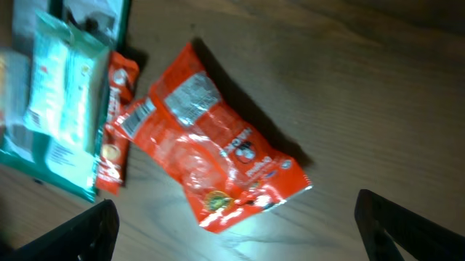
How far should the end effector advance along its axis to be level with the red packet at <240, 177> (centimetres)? 9.3
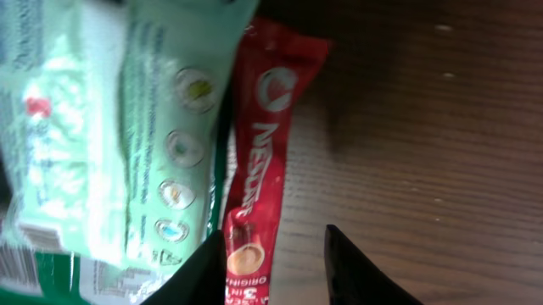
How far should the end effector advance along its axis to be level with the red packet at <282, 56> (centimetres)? 2.2
